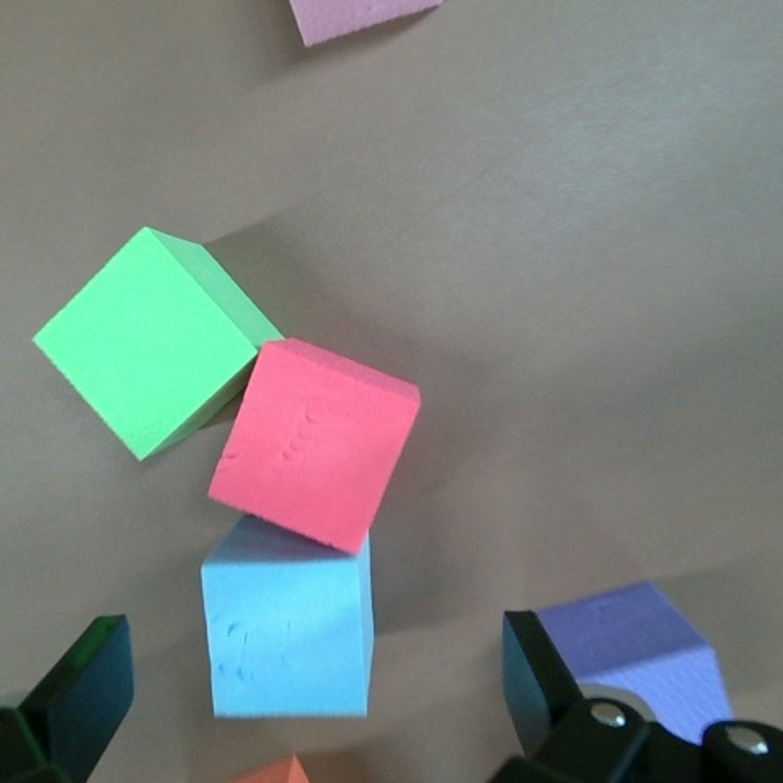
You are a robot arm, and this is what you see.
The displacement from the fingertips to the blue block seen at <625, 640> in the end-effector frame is 4.6 in right, 1.8 in down and 3.0 in forward.
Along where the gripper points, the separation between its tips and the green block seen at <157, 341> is 2.8 in.
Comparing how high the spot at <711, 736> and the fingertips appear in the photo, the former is lower.
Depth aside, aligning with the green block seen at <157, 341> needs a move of 2.4 in left and 2.8 in up.
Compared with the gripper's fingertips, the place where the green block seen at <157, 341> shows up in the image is higher.
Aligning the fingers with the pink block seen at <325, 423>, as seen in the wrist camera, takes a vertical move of 1.6 in up.
